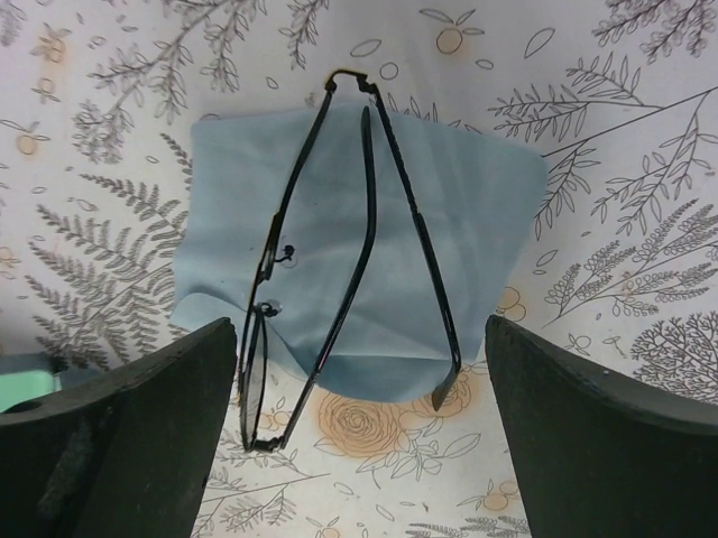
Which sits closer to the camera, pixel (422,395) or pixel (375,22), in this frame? Pixel (375,22).
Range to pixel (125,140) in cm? About 17.7 cm.
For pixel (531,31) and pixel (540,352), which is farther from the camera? Pixel (531,31).
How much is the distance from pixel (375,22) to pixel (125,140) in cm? About 11.0 cm.
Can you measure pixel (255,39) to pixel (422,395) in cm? About 15.3 cm.
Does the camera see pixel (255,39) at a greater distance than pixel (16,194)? Nope.
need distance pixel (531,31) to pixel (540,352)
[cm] About 10.7 cm.
